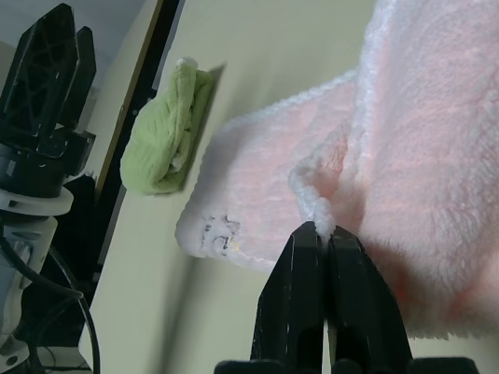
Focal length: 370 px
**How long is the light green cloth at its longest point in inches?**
6.1 inches.

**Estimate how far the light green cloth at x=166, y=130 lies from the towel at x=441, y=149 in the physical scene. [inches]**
14.1 inches.

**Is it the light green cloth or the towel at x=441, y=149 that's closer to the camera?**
The towel.

